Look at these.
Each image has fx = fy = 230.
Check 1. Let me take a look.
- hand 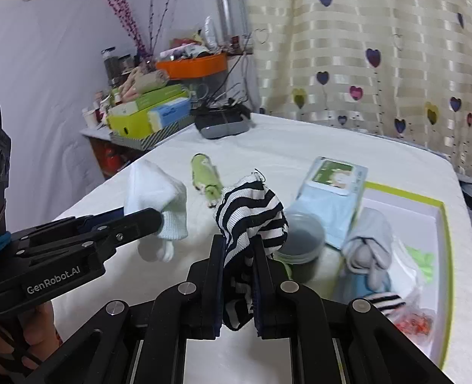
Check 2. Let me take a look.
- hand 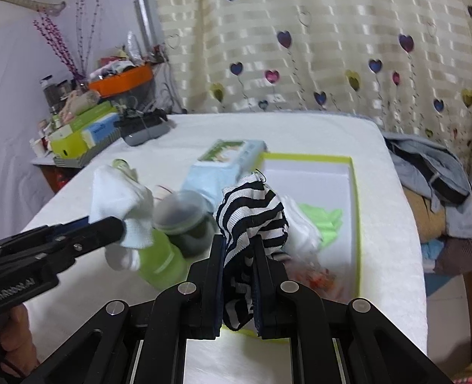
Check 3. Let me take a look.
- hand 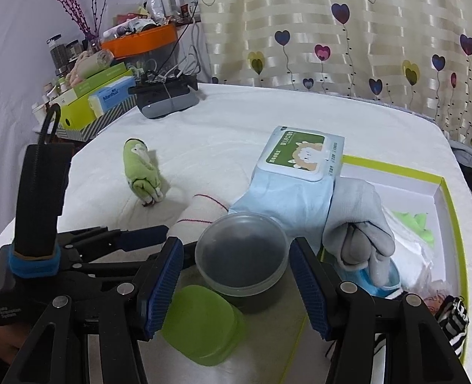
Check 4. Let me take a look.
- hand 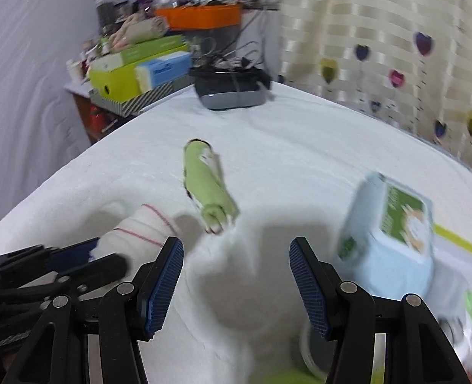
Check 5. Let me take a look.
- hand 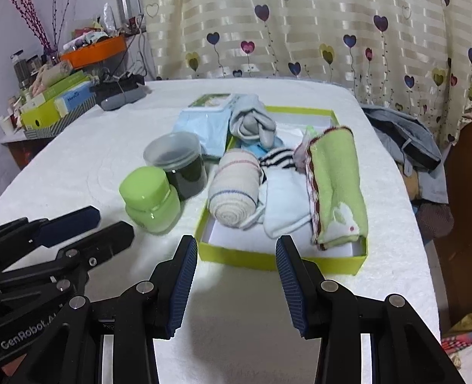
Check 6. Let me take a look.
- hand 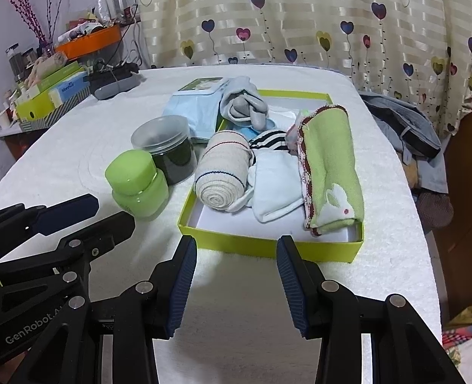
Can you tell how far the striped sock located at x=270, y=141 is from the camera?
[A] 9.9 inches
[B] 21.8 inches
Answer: [A] 9.9 inches
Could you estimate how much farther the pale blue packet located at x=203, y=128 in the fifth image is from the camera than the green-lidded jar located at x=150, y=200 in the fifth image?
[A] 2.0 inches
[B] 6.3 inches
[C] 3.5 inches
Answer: [C] 3.5 inches
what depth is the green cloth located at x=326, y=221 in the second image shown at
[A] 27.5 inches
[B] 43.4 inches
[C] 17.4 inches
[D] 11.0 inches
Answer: [D] 11.0 inches
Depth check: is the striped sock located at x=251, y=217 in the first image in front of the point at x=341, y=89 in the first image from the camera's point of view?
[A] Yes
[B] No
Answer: [A] Yes
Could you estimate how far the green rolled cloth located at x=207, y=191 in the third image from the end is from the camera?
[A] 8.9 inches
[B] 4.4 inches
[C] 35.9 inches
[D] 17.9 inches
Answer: [A] 8.9 inches
